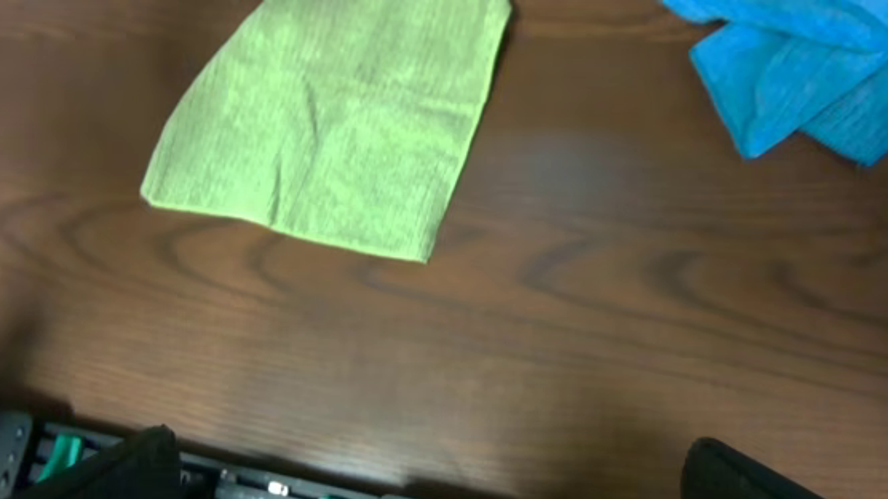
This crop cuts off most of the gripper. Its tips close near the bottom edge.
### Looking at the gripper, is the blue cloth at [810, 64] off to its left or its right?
right

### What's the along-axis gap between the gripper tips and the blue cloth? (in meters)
around 0.328 m

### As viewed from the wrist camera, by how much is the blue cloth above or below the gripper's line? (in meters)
up 0.062 m

